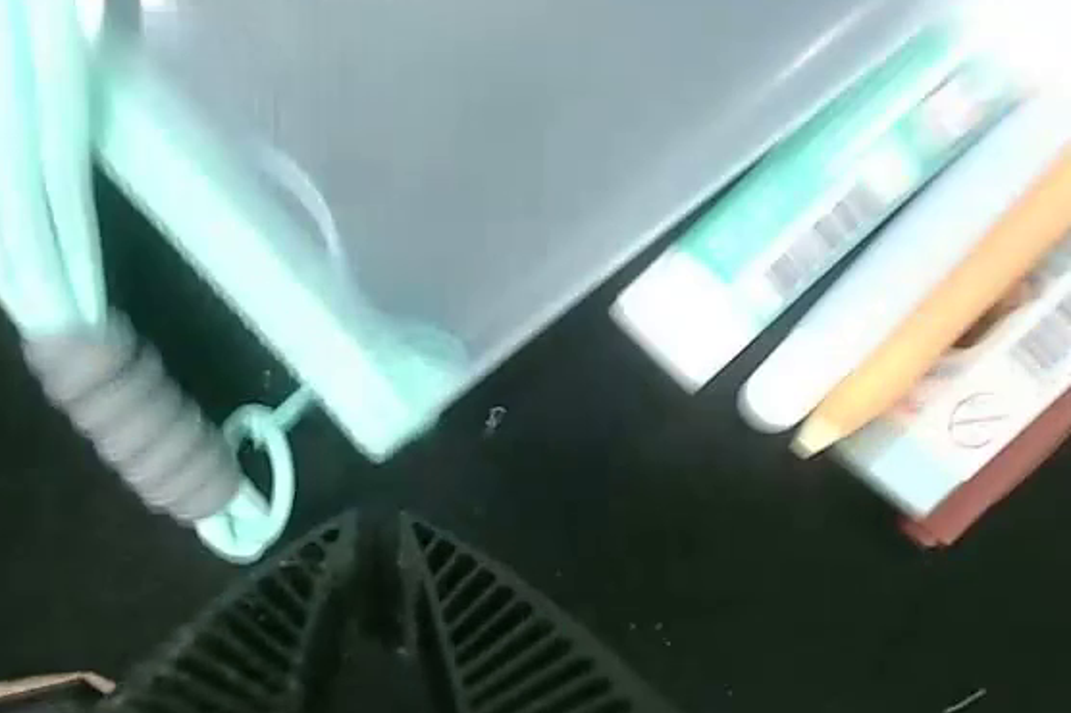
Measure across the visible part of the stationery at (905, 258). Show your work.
True size ≈ 1.2 cm
Opposite edges: (879, 233), (933, 286)
Size in the image = √((933 − 879)² + (286 − 233)²) = 76 px
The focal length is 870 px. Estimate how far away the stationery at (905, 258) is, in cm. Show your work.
Depth = focal length × true size ÷ size in the image = 870 × 1.2 ÷ 76 = 13.7 cm
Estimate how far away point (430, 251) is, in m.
0.155
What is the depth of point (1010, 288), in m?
0.144
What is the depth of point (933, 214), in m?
0.141
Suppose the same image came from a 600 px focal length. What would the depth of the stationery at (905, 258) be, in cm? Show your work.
Depth = focal length × true size ÷ size in the image = 600 × 1.2 ÷ 76 = 9.5 cm
